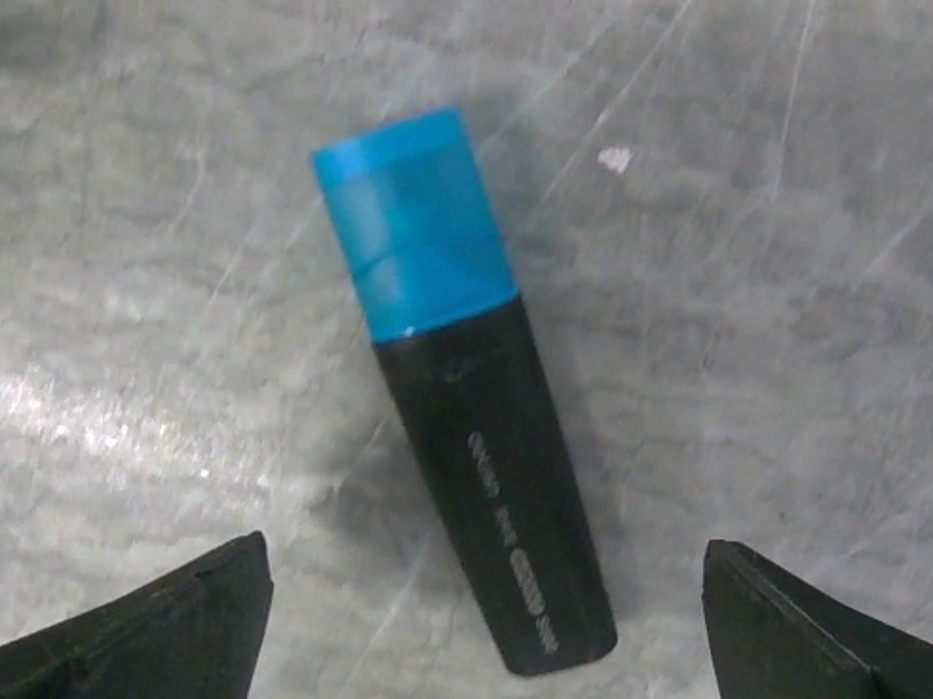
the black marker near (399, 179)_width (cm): 2.6
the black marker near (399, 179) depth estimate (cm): 13.0
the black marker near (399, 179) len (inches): 4.1
